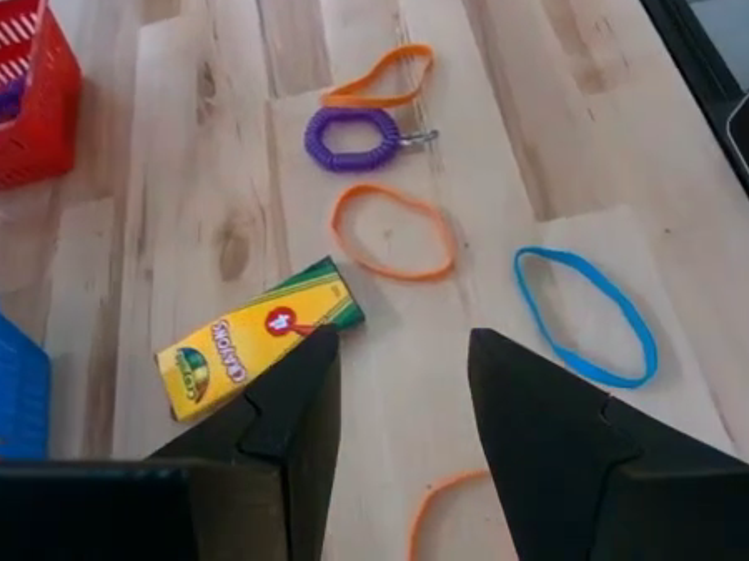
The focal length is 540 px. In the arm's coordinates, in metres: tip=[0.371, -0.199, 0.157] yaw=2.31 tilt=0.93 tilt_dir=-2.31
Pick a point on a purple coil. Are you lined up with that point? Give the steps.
Purple coil: at (357, 135)
Going straight down, the gripper lands at: (424, 488)
Offset right in the image ~ -0.024 m
Offset up in the image ~ 0.184 m
Image right, in the arm's axes = (cos(yaw), sin(yaw)) = (cos(2.31), sin(2.31)) = (-0.674, 0.739)
Image up, in the arm's axes = (-sin(yaw), cos(yaw)) = (-0.739, -0.674)
Move = offset right * image right + offset up * image up = -0.024 * (-0.674, 0.739) + 0.184 * (-0.739, -0.674) = (-0.120, -0.142) m
Target = tip + move = (0.371, -0.199) + (-0.120, -0.142) = (0.251, -0.341) m
Length of the move = sqrt((-0.120)**2 + (-0.142)**2) = 0.186 m
Lined up (within 0.02 m)? 0.186 >= 0.02, so no
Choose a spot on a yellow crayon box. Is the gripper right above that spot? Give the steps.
Yellow crayon box: at (260, 335)
Going straight down, the gripper lands at: (424, 488)
Offset right in the image ~ -0.070 m
Offset up in the image ~ 0.067 m
Image right, in the arm's axes = (cos(yaw), sin(yaw)) = (cos(2.31), sin(2.31)) = (-0.674, 0.739)
Image up, in the arm's axes = (-sin(yaw), cos(yaw)) = (-0.739, -0.674)
Move = offset right * image right + offset up * image up = -0.070 * (-0.674, 0.739) + 0.067 * (-0.739, -0.674) = (-0.002, -0.097) m
Target = tip + move = (0.371, -0.199) + (-0.002, -0.097) = (0.369, -0.296) m
Length of the move = sqrt((-0.002)**2 + (-0.097)**2) = 0.097 m
Lined up (within 0.02 m)? 0.097 >= 0.02, so no
